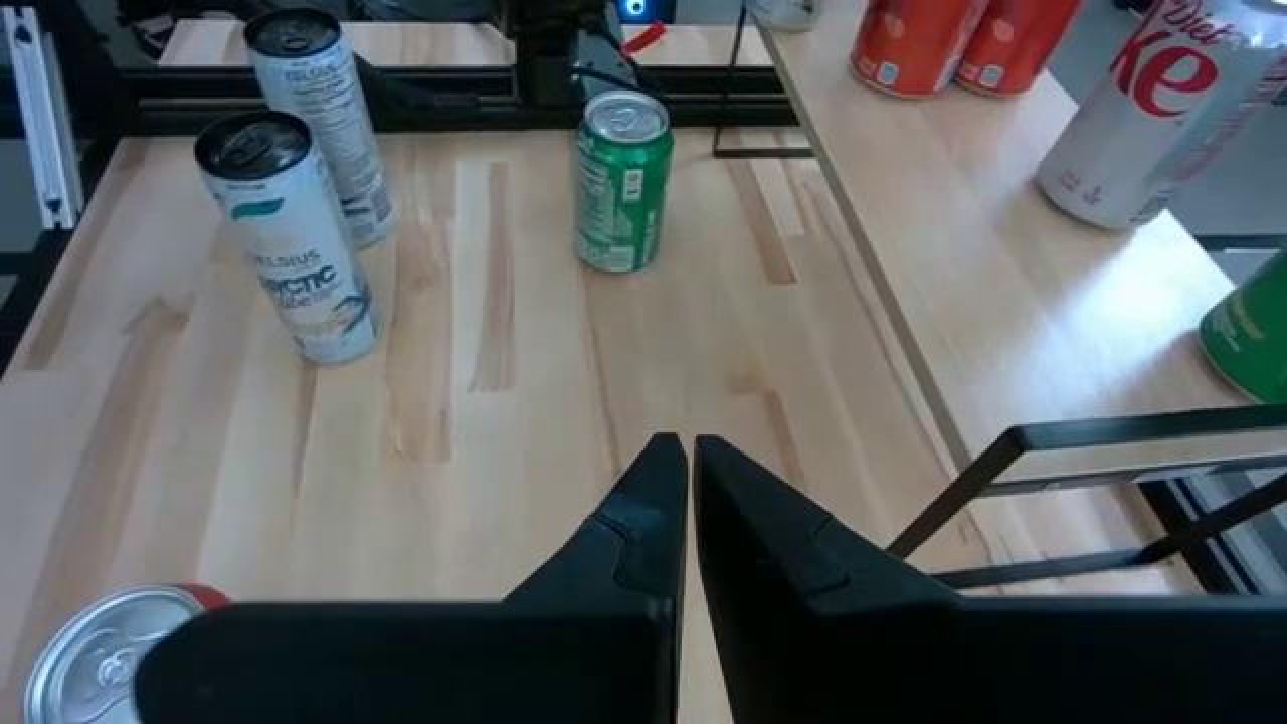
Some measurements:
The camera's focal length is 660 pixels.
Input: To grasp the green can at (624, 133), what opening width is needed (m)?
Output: 0.059 metres or so.
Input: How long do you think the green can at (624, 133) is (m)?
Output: Probably 0.126 metres.
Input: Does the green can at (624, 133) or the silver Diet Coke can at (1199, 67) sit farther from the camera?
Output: The green can, by depth.
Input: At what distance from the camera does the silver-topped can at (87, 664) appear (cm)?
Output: 22.1 centimetres, roughly.
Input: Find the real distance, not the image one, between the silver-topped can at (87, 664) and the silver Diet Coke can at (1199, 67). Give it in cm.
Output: approx 49.5 centimetres
